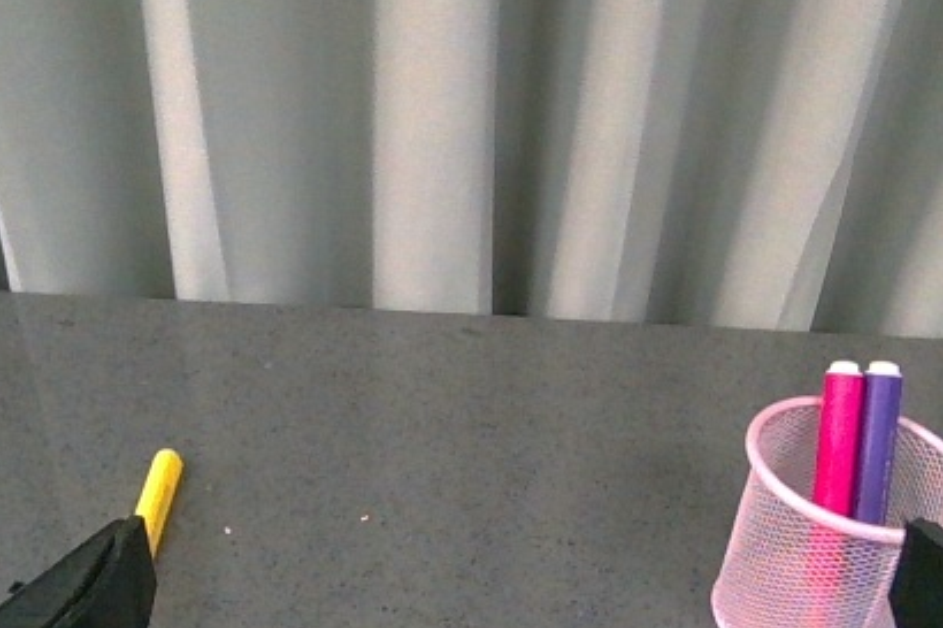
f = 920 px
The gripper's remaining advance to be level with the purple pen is 0.230 meters.
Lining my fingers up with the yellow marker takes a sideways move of 0.146 meters to the left.
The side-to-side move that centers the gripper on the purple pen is 0.169 meters to the right.
